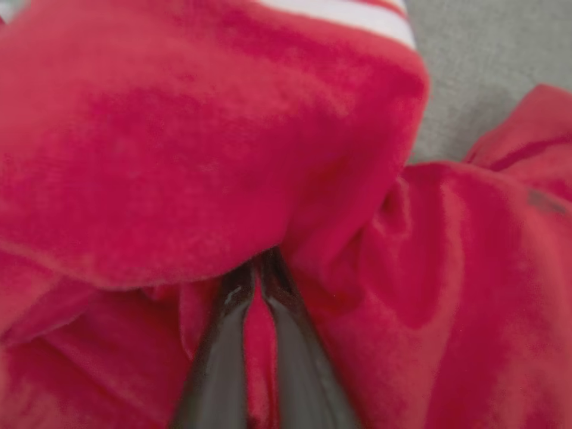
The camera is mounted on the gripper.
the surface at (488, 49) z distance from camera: 12.7 cm.
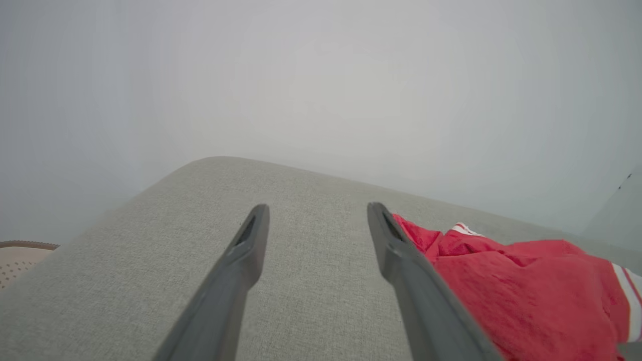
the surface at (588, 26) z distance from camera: 46.4 cm.
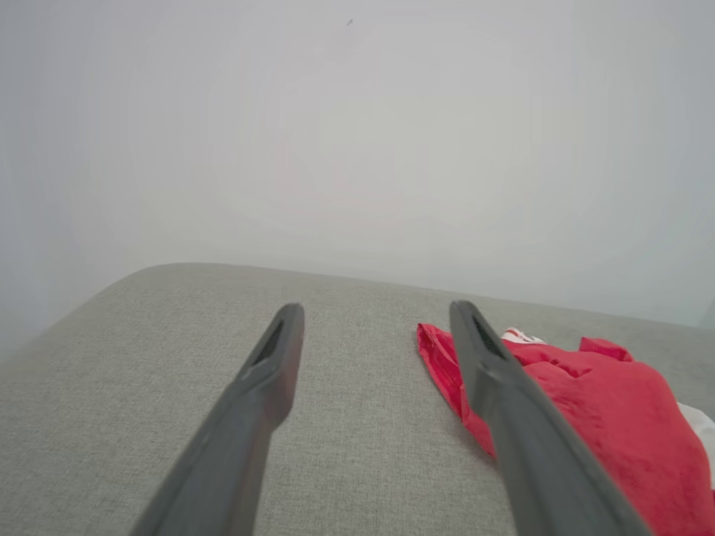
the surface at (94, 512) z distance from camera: 22.0 cm.
